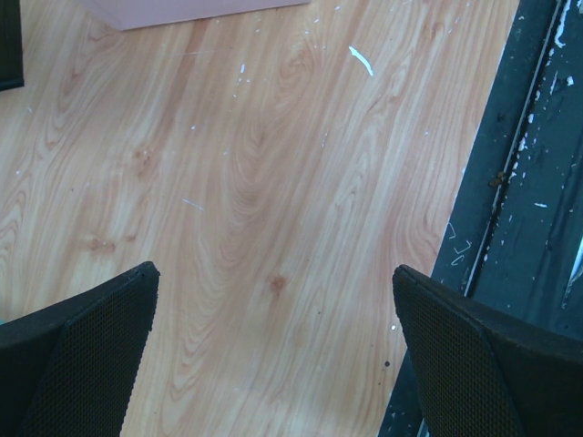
Checking: how far is the spot at (258, 407) from my camera right now?
1. 97 cm 2. 56 cm 3. 19 cm 4. 32 cm
Answer:
4. 32 cm
So how far away from us is the spot at (357, 245) in this picture?
1. 92 cm 2. 20 cm 3. 33 cm 4. 55 cm
Answer:
3. 33 cm
Identify whichever of the spot at (448, 299) and the spot at (269, 403) lies farther from the camera.
1. the spot at (448, 299) 2. the spot at (269, 403)
Answer:
2. the spot at (269, 403)
How far does the spot at (576, 192) lie from the point of view of this shot?
1. 31 cm 2. 53 cm
Answer:
1. 31 cm
How far is the spot at (270, 350) from where the picture was taken?
1. 7 cm 2. 16 cm 3. 33 cm
Answer:
3. 33 cm
Estimate, in the real 3D scene, the distance from the spot at (269, 403) to the spot at (258, 407).
Answer:
1 cm
Depth estimate for the spot at (511, 198), please.
1. 18 cm 2. 32 cm 3. 10 cm 4. 5 cm
Answer:
2. 32 cm
Based on this photo, what's the distance between the spot at (576, 192) and the spot at (270, 350)?
1. 46 cm 2. 76 cm 3. 27 cm 4. 16 cm
Answer:
3. 27 cm
